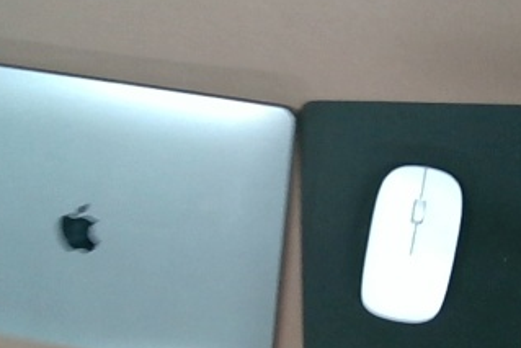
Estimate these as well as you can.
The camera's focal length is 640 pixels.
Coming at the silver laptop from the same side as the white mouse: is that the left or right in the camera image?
right
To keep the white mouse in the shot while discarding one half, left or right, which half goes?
left
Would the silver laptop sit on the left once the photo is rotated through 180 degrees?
no
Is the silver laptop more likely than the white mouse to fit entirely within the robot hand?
no
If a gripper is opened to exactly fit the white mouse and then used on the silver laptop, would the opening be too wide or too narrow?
too narrow
